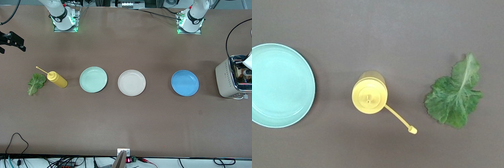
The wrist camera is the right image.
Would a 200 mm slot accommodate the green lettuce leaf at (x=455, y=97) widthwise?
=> Yes.
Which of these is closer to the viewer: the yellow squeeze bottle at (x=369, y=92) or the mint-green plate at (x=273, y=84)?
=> yellow squeeze bottle
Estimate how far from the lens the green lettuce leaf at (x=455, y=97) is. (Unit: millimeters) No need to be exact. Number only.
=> 589
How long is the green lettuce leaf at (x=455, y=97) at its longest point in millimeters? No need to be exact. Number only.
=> 164
